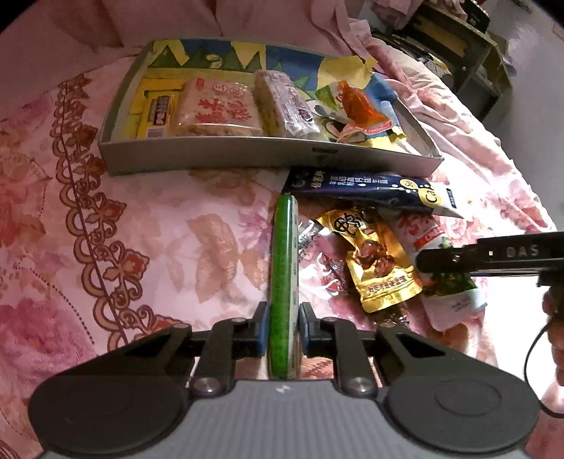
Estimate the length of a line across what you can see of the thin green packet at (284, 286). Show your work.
True size ≈ 1.7 cm
Edge pixels: (269, 286), (298, 287)
Size in pixels = sqrt((298 - 269)^2 + (287 - 286)^2) = 29 px
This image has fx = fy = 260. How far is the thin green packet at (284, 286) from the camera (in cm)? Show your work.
Depth = focal length * true size / size in pixels = 260 * 1.7 / 29 = 15.2 cm
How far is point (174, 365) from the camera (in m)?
0.07
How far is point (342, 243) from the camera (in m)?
0.21
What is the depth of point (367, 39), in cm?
46.7
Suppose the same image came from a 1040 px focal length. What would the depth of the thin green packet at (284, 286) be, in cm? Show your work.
Depth = focal length * true size / size in pixels = 1040 * 1.7 / 29 = 61.0 cm
